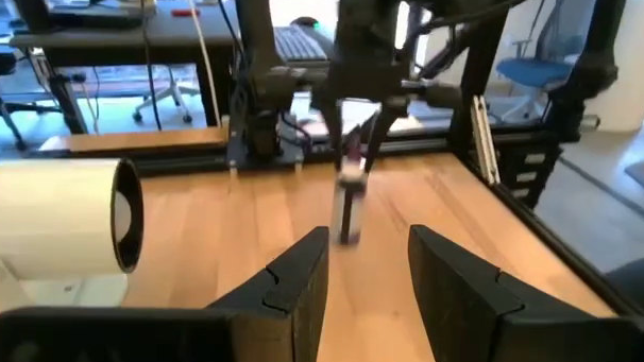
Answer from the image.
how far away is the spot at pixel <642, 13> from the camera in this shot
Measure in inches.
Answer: 84.5 in or so.
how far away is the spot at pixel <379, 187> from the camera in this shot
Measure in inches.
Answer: 21.9 in or so.
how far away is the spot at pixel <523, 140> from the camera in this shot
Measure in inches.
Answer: 26.1 in or so.
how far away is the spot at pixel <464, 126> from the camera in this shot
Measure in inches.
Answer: 24.3 in or so.
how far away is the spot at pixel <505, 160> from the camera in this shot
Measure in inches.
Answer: 26.7 in or so.
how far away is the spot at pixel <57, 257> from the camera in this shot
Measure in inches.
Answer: 10.7 in or so.
